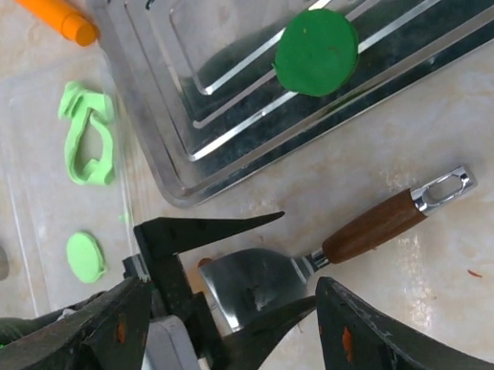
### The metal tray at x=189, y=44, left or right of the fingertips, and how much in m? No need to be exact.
Left 0.04 m

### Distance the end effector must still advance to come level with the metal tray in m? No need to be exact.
0.28 m

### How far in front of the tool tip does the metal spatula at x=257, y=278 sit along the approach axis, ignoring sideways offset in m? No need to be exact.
0.12 m

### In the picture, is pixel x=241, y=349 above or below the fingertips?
Below

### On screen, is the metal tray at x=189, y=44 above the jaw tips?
Yes

